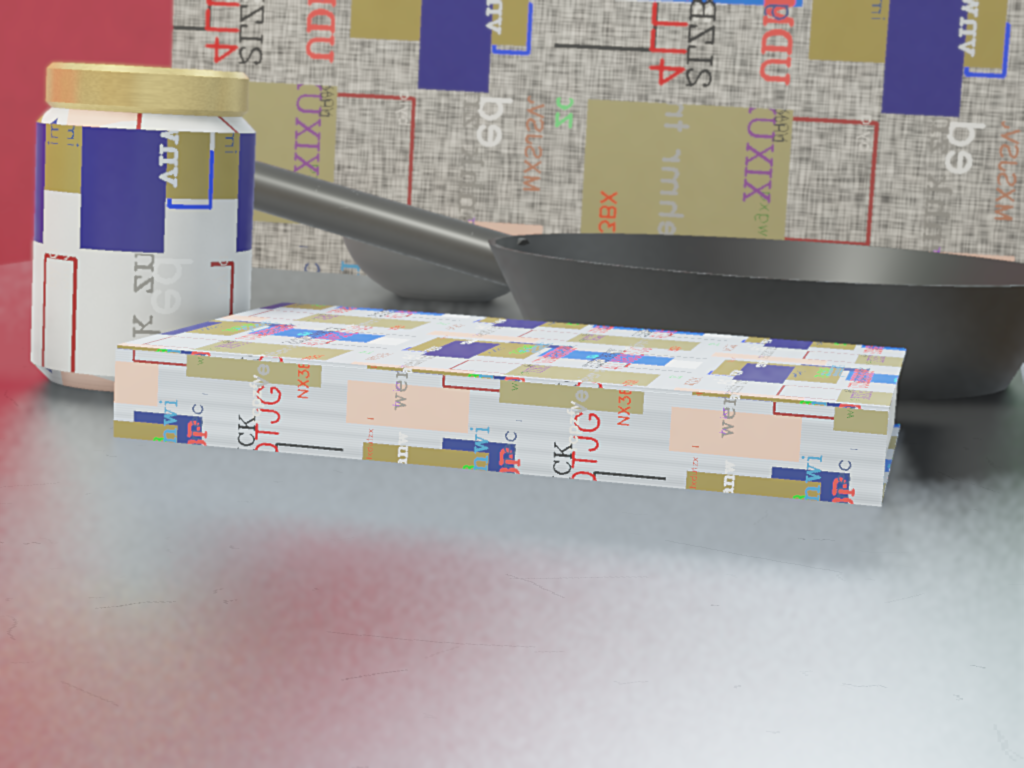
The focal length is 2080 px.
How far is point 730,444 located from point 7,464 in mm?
194

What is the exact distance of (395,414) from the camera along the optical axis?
58.4 cm

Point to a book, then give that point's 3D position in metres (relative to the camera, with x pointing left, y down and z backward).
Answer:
(523,399), at (-0.003, 0.004, -0.575)

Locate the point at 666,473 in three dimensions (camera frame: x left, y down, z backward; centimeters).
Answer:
(-4.2, 2.4, -56.9)

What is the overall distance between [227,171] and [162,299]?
0.048 m

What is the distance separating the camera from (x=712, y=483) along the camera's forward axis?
0.567 m

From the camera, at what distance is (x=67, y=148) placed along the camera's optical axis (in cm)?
68.1

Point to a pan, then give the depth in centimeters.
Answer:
(917, 319), 75.1 centimeters

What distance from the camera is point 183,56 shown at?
4.508ft

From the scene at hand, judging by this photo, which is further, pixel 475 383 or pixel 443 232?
pixel 443 232

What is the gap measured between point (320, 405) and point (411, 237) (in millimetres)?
330

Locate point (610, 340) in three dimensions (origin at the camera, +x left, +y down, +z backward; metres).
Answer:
(-0.032, -0.014, -0.679)

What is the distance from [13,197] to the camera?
4.040m

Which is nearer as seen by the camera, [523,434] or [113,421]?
[523,434]

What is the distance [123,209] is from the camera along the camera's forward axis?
2.222 feet

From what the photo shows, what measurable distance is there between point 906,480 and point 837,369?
48 millimetres

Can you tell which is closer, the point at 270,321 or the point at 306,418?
the point at 306,418

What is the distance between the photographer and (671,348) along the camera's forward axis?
0.665m

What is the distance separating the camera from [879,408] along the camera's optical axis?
21.89 inches
